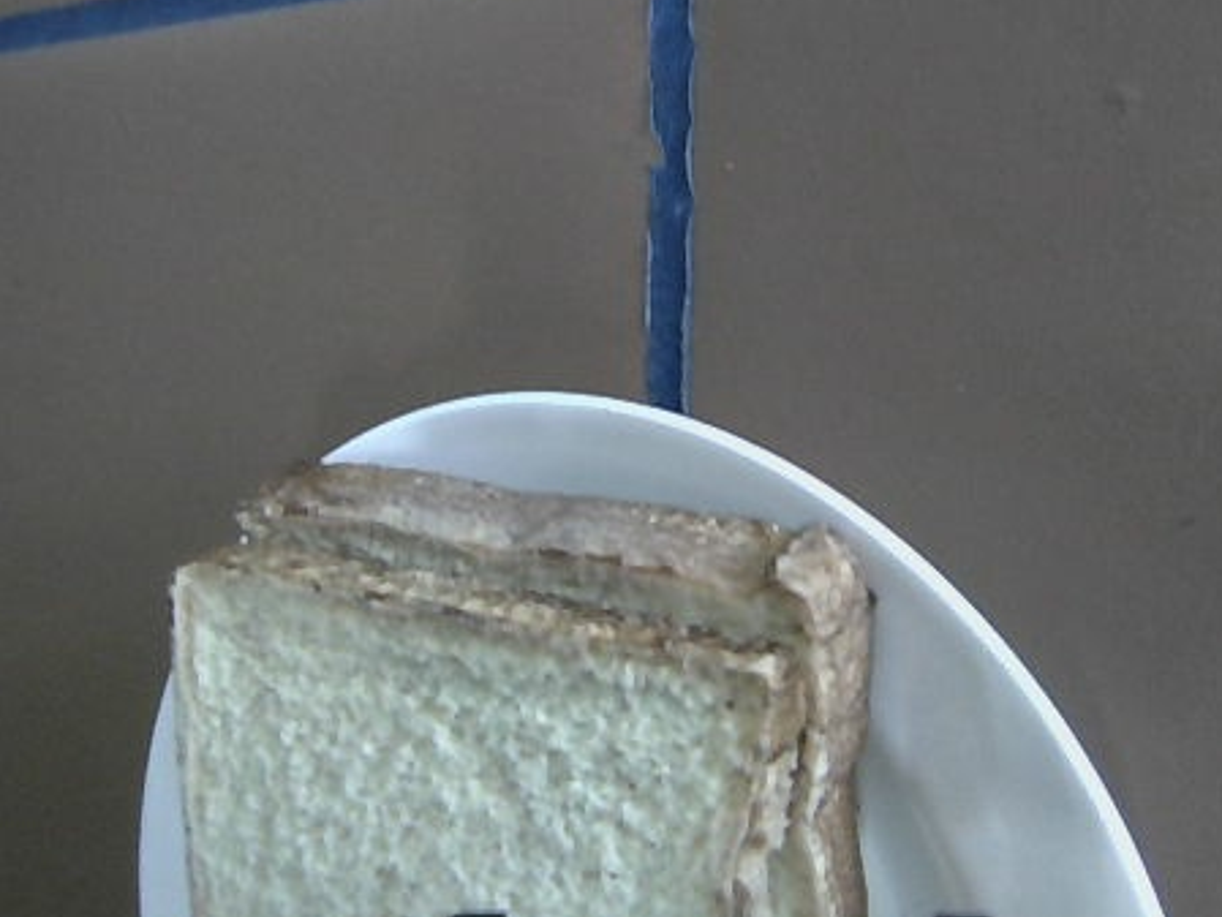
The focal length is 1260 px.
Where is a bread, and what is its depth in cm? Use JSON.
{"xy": [572, 714], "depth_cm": 17.5}
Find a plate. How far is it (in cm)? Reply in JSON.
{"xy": [992, 814], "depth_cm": 18.0}
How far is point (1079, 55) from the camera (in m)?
0.202
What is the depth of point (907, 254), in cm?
21.5
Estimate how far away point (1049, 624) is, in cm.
20.2
